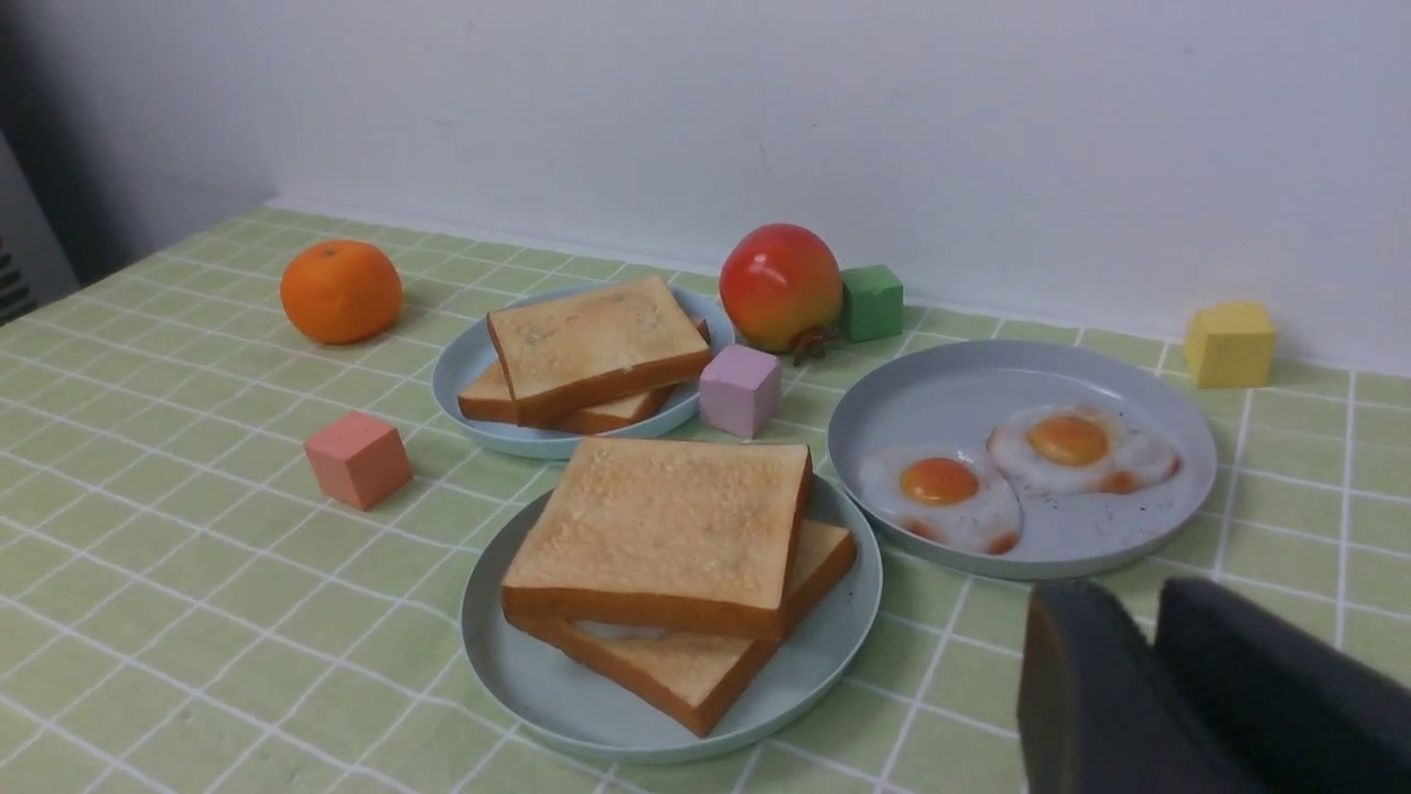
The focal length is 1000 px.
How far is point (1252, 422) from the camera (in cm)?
53.1
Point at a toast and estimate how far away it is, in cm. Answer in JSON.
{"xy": [658, 544], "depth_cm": 43.0}
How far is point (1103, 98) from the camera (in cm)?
55.1
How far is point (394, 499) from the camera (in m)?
0.559
